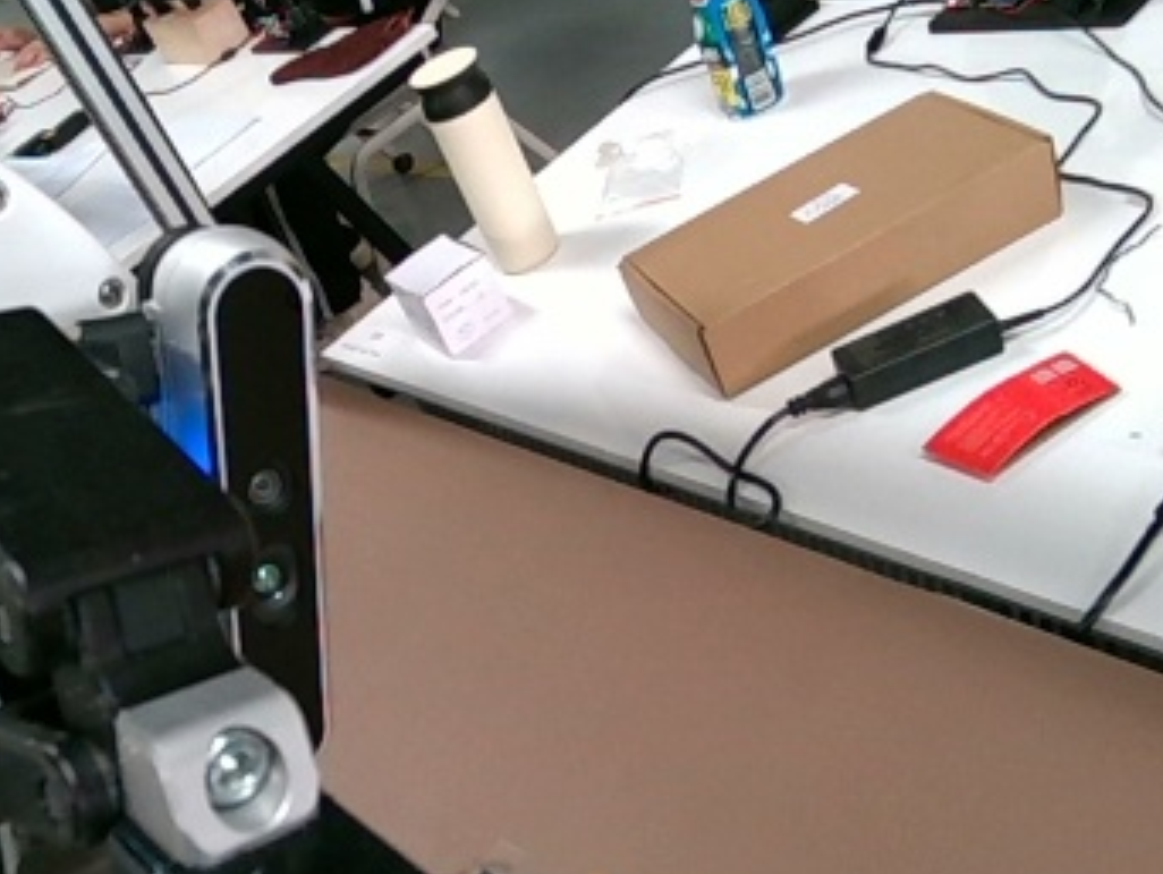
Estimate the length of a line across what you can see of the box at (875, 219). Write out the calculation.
Physical size ~ 31.3 cm
Opposite edges: (661, 336), (1040, 129)
Apparent size = sqrt((1040 - 661)**2 + (336 - 129)**2) = 432 px
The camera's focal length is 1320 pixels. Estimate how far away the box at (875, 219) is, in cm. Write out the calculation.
Depth = focal length * physical size / apparent size = 1320 * 31.3 / 432 = 95.6 cm
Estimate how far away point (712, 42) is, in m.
1.325
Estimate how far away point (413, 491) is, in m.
1.094
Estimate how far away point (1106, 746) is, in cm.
64.8
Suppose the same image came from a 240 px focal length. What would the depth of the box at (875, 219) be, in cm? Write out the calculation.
Depth = focal length * physical size / apparent size = 240 * 31.3 / 432 = 17.4 cm
